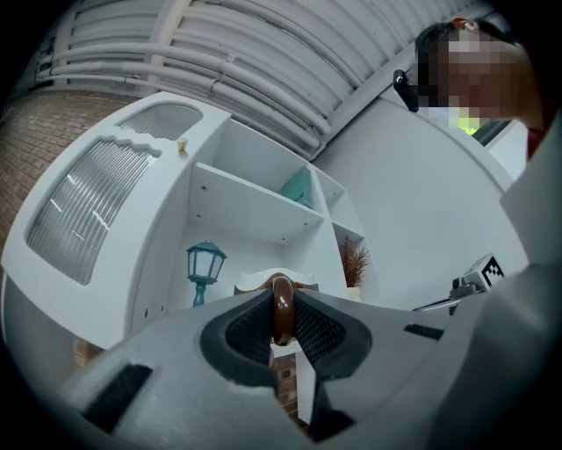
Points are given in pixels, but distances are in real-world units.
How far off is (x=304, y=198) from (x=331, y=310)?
36.1cm

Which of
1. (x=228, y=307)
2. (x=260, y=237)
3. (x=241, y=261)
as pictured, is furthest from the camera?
(x=260, y=237)

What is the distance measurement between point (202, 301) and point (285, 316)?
19.8 cm

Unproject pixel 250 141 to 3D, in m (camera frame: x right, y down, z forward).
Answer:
(-0.124, -0.338, 0.485)

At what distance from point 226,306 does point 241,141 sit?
57.9 centimetres

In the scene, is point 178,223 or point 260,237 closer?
point 178,223

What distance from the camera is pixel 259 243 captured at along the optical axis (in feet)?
1.699

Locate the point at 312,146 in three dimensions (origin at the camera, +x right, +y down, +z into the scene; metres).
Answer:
(0.286, -0.710, 1.101)

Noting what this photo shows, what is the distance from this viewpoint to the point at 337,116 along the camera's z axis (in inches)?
42.84

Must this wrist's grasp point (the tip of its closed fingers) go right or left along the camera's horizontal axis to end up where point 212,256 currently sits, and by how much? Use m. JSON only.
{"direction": "left", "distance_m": 0.138}

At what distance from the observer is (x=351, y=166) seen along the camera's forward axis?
99.7cm

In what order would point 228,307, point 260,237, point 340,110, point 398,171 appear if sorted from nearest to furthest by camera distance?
1. point 228,307
2. point 260,237
3. point 398,171
4. point 340,110

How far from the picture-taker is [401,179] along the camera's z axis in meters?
0.630

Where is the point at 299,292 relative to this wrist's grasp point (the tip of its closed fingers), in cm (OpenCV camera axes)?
(0.8, 0.3, -0.9)

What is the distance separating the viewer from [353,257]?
0.444 m

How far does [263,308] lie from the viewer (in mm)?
90

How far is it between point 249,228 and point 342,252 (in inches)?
13.69

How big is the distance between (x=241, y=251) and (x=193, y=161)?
1.079 feet

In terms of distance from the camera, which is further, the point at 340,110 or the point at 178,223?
the point at 340,110

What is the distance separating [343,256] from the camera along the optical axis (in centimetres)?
45.1

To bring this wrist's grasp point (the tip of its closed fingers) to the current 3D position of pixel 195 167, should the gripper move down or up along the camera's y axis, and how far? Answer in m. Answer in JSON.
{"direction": "up", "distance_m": 0.170}

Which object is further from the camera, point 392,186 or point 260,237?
point 392,186

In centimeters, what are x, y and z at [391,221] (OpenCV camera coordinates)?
(64.3, -1.4, 64.4)

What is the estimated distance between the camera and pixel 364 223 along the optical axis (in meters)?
0.783

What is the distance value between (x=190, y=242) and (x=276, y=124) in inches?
43.00

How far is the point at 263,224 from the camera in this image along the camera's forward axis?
1.408 ft

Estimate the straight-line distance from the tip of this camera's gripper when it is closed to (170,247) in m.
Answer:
0.287
